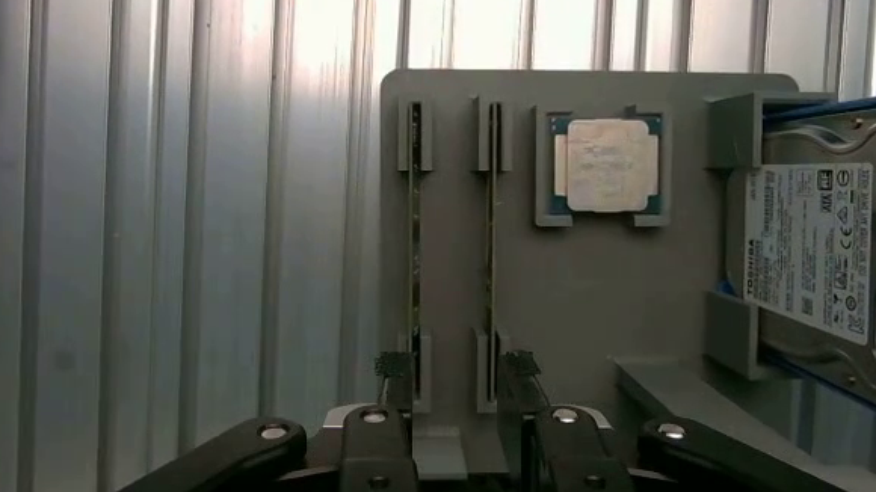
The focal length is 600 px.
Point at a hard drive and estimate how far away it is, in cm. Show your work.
Location: (814, 219)
Opposite edges: (816, 106), (816, 376)
Apparent span = 376 − 106 = 270 px
True span ≈ 10.5 cm
Distance from the camera = focal length × true span ÷ apparent span = 600 × 10.5 ÷ 270 = 23.3 cm
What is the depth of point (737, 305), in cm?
26.6
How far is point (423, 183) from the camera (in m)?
0.288
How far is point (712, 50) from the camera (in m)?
0.298
